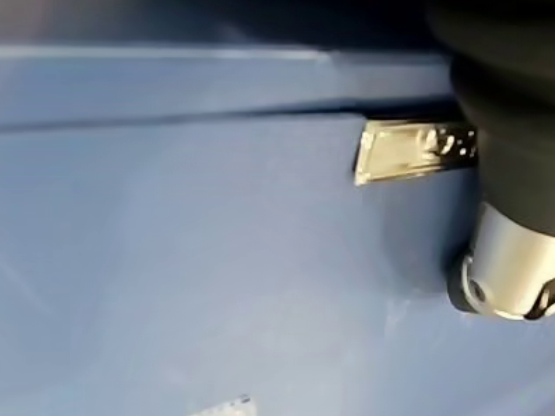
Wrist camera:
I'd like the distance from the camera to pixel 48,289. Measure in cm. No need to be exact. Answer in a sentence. The camera depth at pixel 48,289 is 7 cm.
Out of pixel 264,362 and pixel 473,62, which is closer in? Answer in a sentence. Between pixel 264,362 and pixel 473,62, the one more in the foreground is pixel 473,62.
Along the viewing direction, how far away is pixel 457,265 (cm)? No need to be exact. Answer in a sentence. Seen from the camera, pixel 457,265 lies at a depth of 10 cm.
